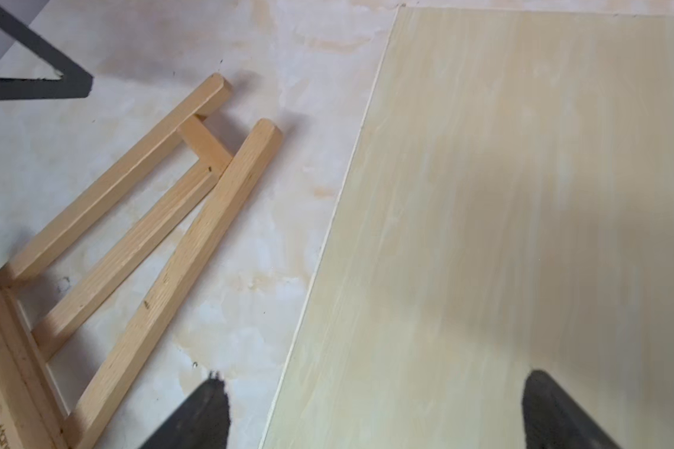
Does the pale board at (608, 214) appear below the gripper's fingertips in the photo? no
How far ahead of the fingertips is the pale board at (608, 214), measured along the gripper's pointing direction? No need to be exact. 6 inches
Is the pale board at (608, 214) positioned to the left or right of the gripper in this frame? right
